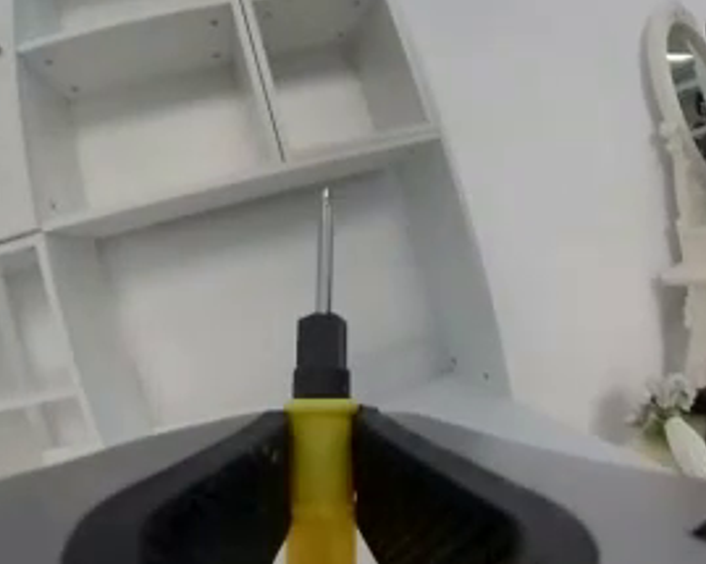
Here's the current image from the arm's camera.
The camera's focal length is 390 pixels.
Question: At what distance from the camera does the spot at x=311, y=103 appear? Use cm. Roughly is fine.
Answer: ~84 cm.

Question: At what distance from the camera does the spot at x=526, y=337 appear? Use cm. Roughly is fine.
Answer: ~102 cm.

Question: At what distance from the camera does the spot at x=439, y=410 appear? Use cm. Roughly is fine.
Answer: ~79 cm.

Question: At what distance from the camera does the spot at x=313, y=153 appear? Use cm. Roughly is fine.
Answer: ~62 cm.

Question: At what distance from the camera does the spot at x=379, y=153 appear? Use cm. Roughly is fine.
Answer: ~69 cm.

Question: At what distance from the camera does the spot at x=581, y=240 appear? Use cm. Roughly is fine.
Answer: ~104 cm.

